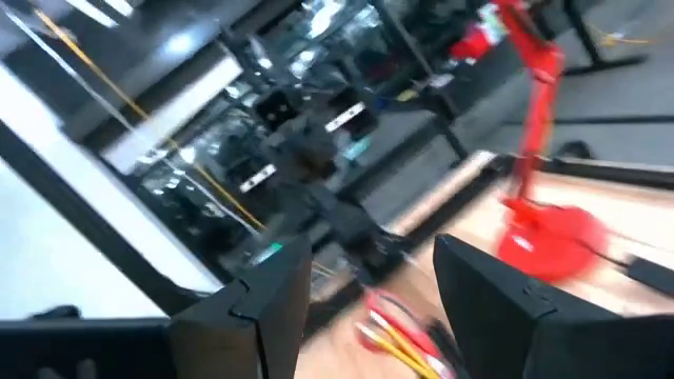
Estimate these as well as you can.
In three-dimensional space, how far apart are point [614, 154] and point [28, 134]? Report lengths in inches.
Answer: About 176.8 inches apart.
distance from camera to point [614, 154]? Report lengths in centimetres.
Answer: 191.3 centimetres, roughly.
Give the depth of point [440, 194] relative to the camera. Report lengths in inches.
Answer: Roughly 34.6 inches.
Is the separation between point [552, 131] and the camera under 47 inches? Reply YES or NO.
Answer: NO
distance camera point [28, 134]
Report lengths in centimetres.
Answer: It's 302.3 centimetres away.
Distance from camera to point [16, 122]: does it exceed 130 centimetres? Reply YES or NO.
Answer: YES
